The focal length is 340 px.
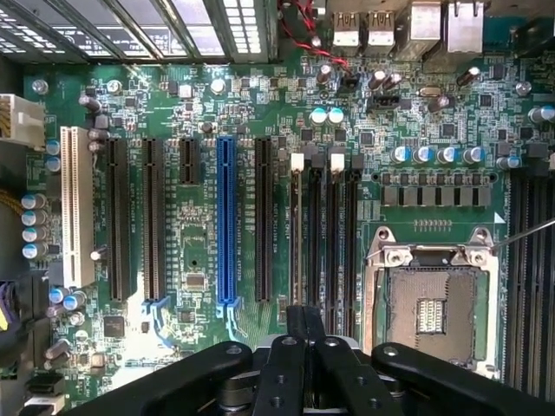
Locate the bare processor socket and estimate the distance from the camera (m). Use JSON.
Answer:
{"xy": [430, 303], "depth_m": 0.193}

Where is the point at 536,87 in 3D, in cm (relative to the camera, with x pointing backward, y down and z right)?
(-19.0, -7.0, 14.6)

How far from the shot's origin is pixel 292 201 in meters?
0.19

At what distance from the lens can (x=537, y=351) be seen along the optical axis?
7.65 inches

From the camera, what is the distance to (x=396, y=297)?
0.634ft

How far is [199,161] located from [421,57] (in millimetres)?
134

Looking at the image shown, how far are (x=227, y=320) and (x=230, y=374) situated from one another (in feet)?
0.34

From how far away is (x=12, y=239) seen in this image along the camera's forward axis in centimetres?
18.7

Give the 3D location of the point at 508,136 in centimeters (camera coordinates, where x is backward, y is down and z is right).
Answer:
(-19.0, -4.3, 13.1)

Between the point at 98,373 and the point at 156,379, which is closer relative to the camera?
the point at 156,379

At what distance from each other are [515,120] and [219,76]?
0.552ft

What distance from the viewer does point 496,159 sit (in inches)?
7.52

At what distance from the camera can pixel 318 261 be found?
0.19 metres

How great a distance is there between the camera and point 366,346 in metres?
0.19

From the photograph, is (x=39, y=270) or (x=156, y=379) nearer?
(x=156, y=379)

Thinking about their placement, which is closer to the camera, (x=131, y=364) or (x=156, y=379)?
(x=156, y=379)

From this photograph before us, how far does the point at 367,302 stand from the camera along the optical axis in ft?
0.64

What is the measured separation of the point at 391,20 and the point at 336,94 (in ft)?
0.14
